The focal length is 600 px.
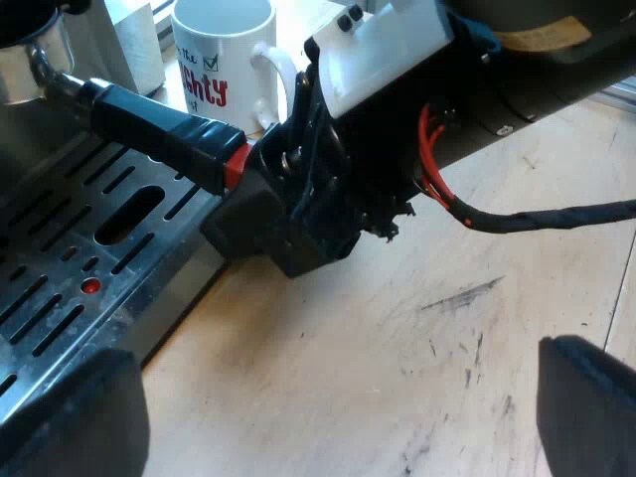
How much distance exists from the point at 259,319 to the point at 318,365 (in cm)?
5.2

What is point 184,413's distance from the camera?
1.168ft

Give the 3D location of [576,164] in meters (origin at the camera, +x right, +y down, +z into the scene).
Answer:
(0.212, -0.076, 0.515)

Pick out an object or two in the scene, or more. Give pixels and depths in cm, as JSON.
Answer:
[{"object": "espresso machine", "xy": [69, 214], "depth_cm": 37.8}, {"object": "printed white mug", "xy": [223, 60], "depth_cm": 45.9}]

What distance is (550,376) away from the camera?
0.115 m

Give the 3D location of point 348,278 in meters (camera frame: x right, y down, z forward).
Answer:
(0.016, 0.018, 0.427)

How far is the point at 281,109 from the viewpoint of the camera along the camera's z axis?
53.5 cm

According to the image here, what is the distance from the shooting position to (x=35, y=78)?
28.7 centimetres

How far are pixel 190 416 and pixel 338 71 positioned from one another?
0.228 m

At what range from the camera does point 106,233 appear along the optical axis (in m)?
0.374

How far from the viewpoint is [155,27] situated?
568 mm

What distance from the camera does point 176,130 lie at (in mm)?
274

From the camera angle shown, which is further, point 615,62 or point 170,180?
point 170,180

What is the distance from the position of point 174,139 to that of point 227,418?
17.0cm

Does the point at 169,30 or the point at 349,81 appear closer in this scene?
the point at 349,81

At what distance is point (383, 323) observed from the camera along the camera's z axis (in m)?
0.403

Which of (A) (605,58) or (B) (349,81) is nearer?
(A) (605,58)

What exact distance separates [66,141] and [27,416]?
1.200ft
